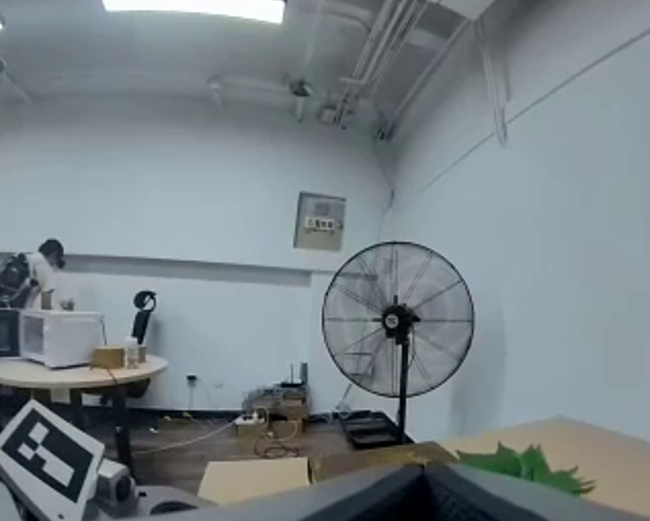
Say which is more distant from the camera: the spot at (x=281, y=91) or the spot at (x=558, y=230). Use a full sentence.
Measured from the camera, the farther of the spot at (x=281, y=91) and the spot at (x=558, y=230) is the spot at (x=281, y=91).
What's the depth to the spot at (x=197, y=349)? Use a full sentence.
From where the picture was taken, the spot at (x=197, y=349) is about 9.1 ft away.
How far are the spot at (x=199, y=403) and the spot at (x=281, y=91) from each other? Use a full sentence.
Taking depth into account, the spot at (x=199, y=403) and the spot at (x=281, y=91) are 9.4 ft apart.
